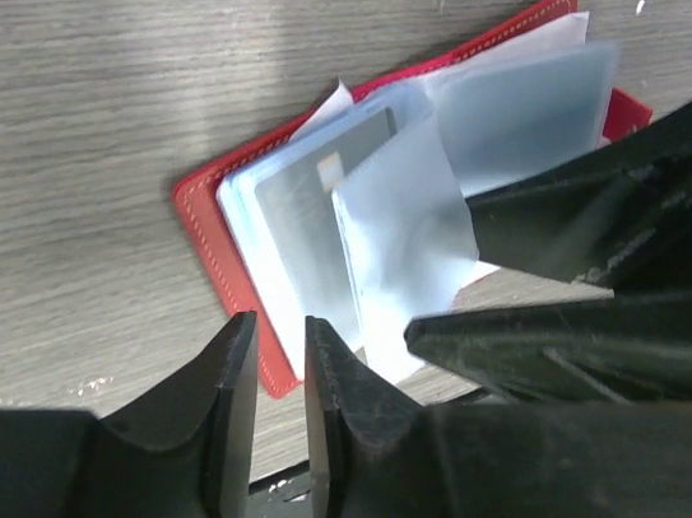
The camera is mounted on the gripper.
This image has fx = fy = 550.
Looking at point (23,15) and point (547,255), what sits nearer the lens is point (23,15).
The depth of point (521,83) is 186 millimetres.
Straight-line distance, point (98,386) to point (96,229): 58 millimetres.
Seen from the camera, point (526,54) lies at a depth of 187 millimetres.
